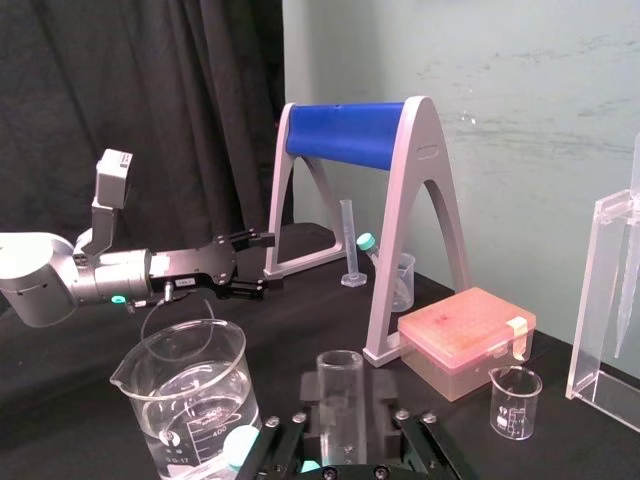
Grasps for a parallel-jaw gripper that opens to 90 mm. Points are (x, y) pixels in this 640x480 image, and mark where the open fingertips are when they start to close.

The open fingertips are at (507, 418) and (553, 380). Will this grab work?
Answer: No

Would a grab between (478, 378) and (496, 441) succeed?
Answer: No

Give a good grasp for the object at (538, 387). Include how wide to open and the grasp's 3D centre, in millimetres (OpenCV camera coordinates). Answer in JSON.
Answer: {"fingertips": [[475, 398], [553, 416]], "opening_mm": 61, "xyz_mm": [163, 140, 338]}

